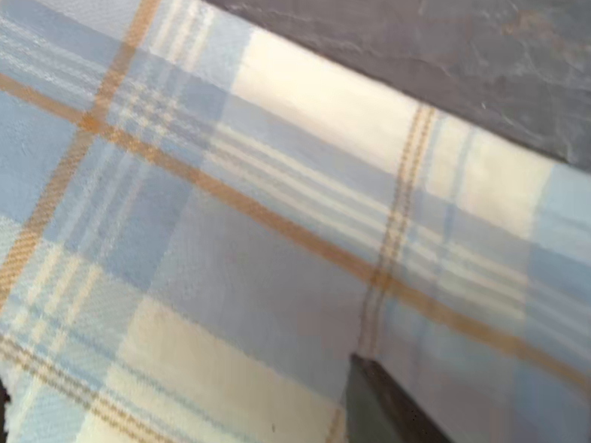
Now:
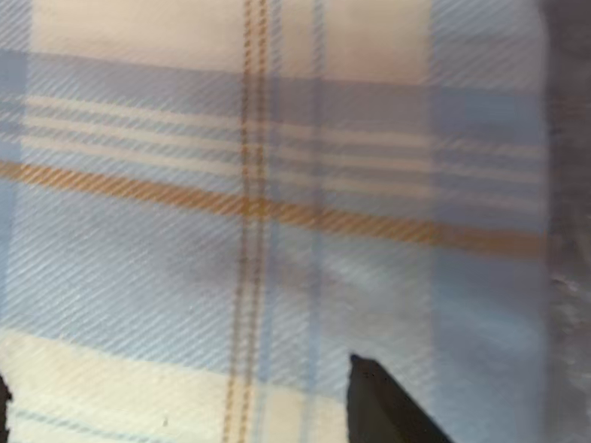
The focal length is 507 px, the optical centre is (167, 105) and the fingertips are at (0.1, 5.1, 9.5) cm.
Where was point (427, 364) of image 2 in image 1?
out of view
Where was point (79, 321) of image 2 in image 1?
[220, 316]
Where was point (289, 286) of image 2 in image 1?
[398, 351]
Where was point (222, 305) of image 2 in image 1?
[344, 347]
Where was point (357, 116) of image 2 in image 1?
[476, 242]
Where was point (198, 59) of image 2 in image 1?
[364, 152]
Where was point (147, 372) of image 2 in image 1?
[270, 379]
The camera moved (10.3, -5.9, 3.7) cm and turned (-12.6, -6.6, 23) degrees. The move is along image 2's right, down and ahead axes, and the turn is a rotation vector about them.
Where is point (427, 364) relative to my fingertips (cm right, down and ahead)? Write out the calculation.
In image 1: out of view, so can't triangulate
Depth by eye ~ 17.7 cm
Right of the camera ~ 9.1 cm
Down from the camera ~ 8.4 cm
From the fingertips = (right, down, depth) - fingertips = (9.1, 8.4, 17.7) - (0.1, 5.1, 9.5) = (9.0, 3.3, 8.2) cm
Between the fingers? no
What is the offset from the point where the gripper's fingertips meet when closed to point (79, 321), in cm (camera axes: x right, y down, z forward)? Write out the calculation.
In image 1: (220, 316)
Lens distortion: small
Without the rotation = (220, 316) rotated by (12.6, 6.6, -23) degrees = (329, 154)
Shift in x = 329 - 79 = 250 px
Pixels from centre = 329 - 167 = 162 px
Depth = (focal length * move right - pixels from centre * move ahead) / shift = (507 * 10.3 - 162 * 3.7) / 250 = (5222.1 - 599.4) / 250 = 4622.7 / 250 = 18.5 cm
Right of the camera ~ -3.2 cm
Down from the camera ~ 7.3 cm
From the fingertips = (right, down, depth) - fingertips = (-3.2, 7.3, 18.5) - (0.1, 5.1, 9.5) = (-3.3, 2.2, 9.0) cm
Between the fingers? no
